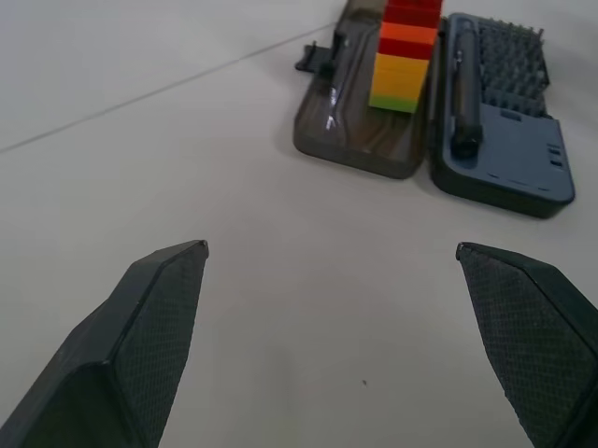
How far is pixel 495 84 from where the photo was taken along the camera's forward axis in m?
0.271

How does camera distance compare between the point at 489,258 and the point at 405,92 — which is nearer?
the point at 489,258

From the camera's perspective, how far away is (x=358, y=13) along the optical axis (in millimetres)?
330

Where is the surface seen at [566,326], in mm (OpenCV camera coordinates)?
(46, 17, 62)

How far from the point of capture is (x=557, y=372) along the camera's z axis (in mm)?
64

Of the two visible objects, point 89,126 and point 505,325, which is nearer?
point 505,325

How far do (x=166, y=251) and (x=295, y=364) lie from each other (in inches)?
3.53

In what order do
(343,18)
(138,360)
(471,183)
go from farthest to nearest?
(343,18) > (471,183) > (138,360)

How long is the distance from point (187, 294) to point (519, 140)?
0.779 feet

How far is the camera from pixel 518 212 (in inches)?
8.78

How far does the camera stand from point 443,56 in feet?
0.953

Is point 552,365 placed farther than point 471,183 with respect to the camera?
No

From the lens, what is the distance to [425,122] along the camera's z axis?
0.247 metres

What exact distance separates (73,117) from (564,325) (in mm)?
281

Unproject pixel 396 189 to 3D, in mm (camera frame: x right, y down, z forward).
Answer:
(61, -22, 231)

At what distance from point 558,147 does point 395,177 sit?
110mm

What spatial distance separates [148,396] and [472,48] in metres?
0.318

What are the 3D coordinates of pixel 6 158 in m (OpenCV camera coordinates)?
(-0.176, -0.041, 0.218)

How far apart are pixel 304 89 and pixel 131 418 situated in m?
0.259

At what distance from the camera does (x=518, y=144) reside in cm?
23.5

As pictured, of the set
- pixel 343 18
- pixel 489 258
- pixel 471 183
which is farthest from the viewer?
pixel 343 18

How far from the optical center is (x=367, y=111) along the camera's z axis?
0.836ft

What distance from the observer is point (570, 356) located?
0.061 metres
